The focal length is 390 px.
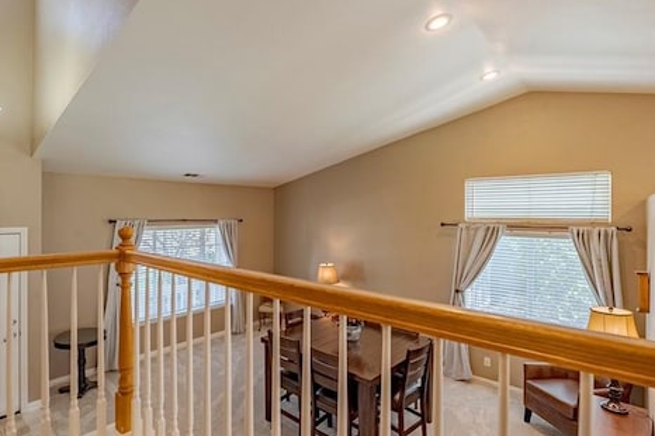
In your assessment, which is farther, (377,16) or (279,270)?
(279,270)

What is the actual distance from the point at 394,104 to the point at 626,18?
2.18 metres

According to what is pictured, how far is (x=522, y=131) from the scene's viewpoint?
4.93m

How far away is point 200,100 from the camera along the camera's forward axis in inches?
134

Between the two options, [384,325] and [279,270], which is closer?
[384,325]

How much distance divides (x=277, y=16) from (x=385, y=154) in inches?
140

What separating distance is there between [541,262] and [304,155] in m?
3.19

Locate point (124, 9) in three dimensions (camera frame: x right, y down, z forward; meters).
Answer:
(-1.34, -1.37, 2.40)

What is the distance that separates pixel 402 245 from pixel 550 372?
223 cm

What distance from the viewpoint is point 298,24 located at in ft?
8.86

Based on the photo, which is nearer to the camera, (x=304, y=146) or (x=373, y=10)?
(x=373, y=10)

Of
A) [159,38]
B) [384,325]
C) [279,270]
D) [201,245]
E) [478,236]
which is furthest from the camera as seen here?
[279,270]

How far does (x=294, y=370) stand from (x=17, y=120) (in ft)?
12.2

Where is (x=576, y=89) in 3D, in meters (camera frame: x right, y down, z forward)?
(2.62, -1.38, 4.51)

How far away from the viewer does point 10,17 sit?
3.61 meters

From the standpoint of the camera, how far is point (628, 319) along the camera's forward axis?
10.9ft

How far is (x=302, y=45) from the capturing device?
2951mm

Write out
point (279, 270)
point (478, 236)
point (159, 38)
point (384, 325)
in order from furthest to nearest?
point (279, 270)
point (478, 236)
point (159, 38)
point (384, 325)

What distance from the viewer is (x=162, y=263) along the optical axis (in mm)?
1673

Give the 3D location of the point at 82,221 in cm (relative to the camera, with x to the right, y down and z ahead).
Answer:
(-308, 4, 455)

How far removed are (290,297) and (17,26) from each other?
455 cm

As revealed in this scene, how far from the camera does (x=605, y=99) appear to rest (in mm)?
4490

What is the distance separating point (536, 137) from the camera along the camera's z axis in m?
4.85
